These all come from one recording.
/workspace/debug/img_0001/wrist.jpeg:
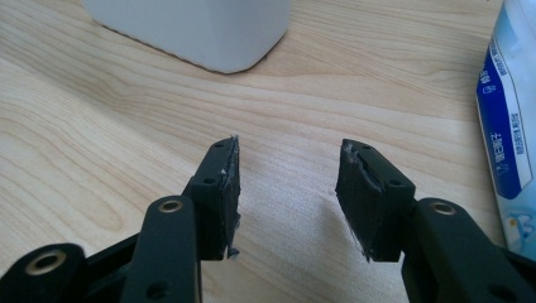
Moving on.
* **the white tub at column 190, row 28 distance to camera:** 14.1cm
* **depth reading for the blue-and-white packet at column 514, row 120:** 11.4cm
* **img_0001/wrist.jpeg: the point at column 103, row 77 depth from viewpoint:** 16.8cm
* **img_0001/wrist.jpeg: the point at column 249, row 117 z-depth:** 14.6cm
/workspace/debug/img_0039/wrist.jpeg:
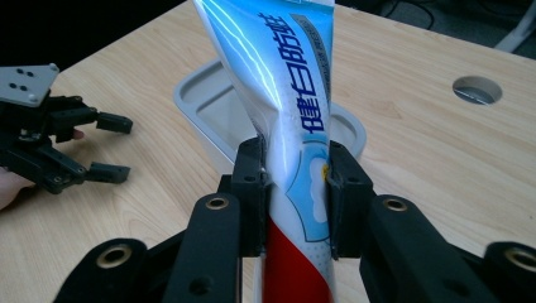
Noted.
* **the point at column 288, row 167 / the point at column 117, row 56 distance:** 51.5cm
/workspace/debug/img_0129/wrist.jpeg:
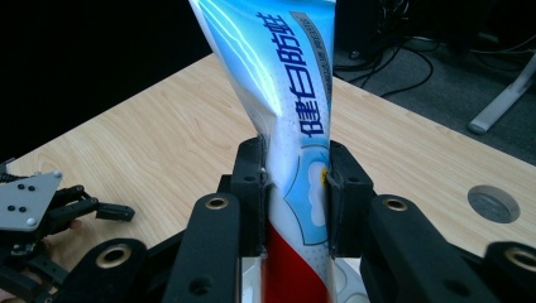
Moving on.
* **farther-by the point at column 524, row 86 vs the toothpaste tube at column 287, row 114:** 118.9cm
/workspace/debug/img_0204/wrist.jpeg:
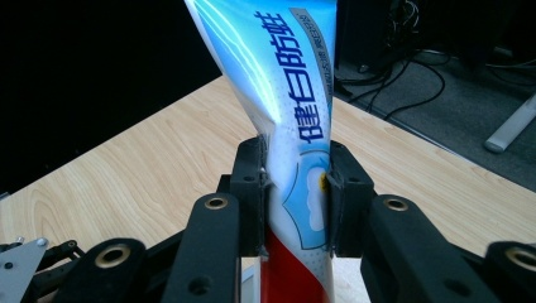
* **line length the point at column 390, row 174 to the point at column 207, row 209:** 33.8cm
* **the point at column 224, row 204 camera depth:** 7.1cm
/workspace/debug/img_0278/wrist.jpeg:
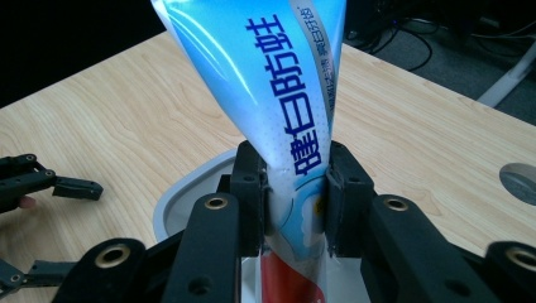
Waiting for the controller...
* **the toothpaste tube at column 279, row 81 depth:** 7.7cm
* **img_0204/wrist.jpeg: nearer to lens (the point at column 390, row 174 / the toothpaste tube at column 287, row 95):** the toothpaste tube at column 287, row 95
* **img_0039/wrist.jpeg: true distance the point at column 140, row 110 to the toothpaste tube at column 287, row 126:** 35.9cm
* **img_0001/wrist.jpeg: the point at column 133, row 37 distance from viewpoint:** 18.0cm
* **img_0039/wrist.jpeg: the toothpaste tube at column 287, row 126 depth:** 8.4cm
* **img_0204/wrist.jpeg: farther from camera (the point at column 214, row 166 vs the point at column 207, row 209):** the point at column 214, row 166
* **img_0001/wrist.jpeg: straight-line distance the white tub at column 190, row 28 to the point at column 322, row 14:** 10.3cm
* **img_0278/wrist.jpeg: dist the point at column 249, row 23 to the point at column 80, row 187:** 26.8cm
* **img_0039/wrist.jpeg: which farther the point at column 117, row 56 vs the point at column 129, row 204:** the point at column 117, row 56
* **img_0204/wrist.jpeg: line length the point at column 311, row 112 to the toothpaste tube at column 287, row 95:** 0.9cm
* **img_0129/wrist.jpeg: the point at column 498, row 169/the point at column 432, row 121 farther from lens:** the point at column 432, row 121
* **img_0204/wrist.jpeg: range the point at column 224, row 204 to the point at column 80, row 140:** 60.9cm
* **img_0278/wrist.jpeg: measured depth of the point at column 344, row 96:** 35.7cm
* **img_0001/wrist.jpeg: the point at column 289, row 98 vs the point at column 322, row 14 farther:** the point at column 322, row 14
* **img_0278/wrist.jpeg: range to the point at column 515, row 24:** 143.9cm
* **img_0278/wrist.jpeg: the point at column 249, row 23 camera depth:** 7.5cm
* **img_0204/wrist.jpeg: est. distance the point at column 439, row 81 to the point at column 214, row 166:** 152.6cm
